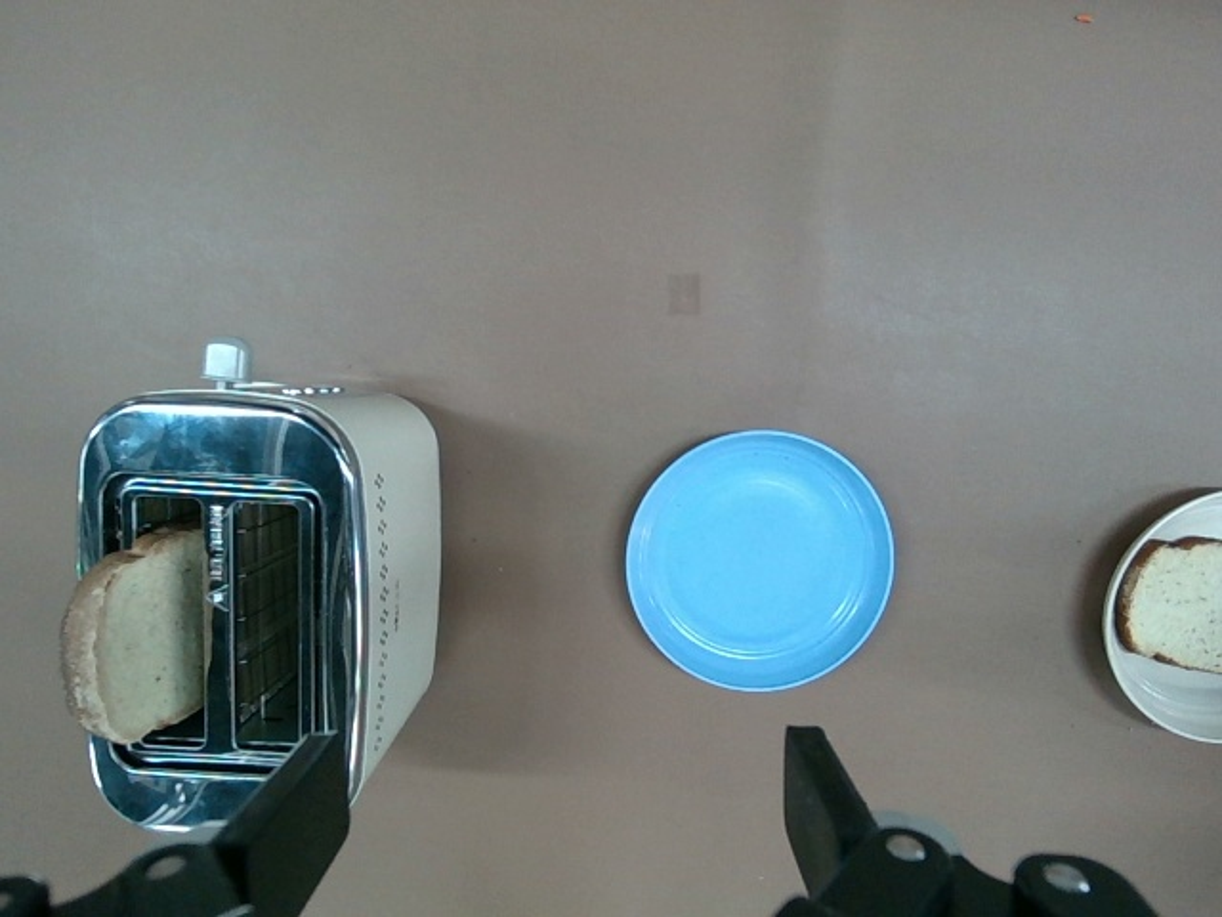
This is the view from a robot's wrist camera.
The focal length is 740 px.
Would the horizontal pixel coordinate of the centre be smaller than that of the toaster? no
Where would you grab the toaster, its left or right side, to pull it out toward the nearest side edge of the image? left
